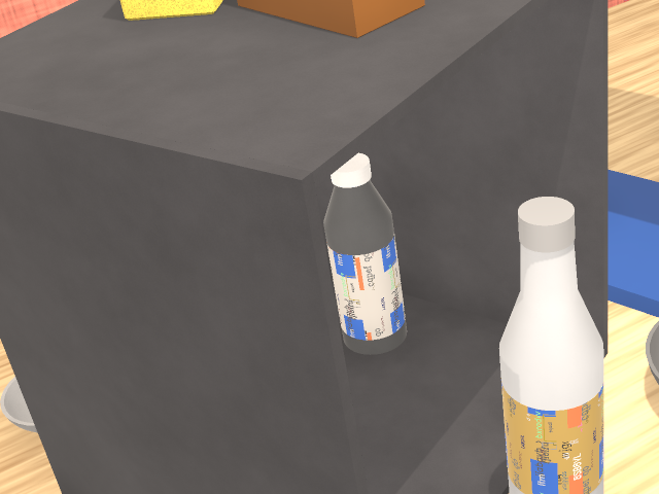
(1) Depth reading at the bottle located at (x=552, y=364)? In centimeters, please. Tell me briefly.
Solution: It's 58.0 centimeters away.
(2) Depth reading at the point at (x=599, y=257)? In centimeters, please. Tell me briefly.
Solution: It's 75.1 centimeters away.
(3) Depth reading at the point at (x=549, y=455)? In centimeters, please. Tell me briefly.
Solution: It's 61.4 centimeters away.
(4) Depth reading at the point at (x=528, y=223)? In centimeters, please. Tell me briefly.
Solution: It's 54.9 centimeters away.
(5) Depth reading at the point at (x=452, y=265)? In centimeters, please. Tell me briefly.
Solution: It's 84.3 centimeters away.
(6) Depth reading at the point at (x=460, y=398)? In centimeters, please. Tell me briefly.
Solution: It's 77.3 centimeters away.
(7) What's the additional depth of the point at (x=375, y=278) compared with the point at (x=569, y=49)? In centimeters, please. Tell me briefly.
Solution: 11.6 centimeters, approximately.
